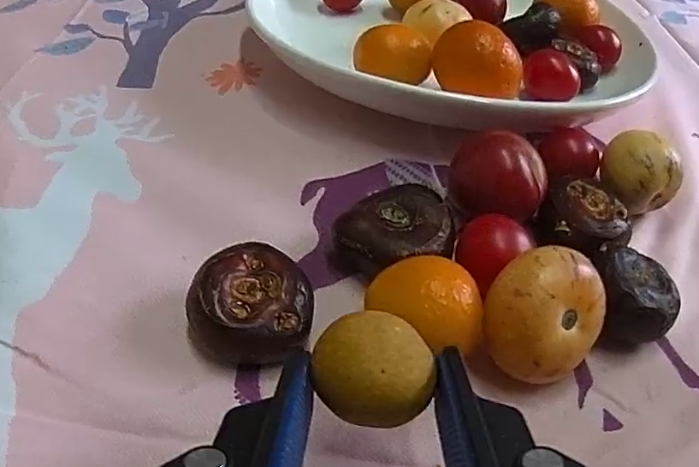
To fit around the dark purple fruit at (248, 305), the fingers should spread forty millimetres.
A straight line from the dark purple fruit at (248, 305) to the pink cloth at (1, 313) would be one hundred two millimetres long.
